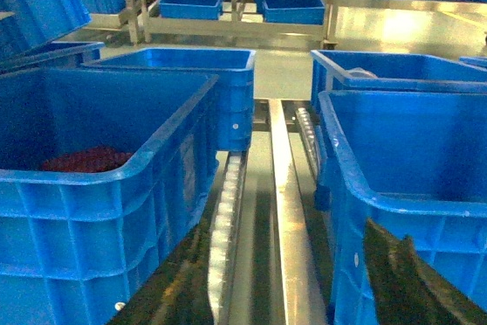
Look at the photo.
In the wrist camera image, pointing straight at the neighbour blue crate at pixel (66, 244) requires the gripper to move down.
